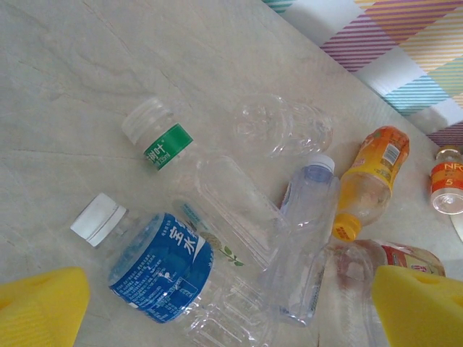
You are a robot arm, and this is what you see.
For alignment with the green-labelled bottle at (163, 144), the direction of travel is left.
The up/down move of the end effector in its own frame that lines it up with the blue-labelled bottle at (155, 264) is 2.0 inches down.
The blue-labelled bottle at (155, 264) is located 3.6 inches from the end effector's fingertips.
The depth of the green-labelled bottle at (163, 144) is 8.5 inches.
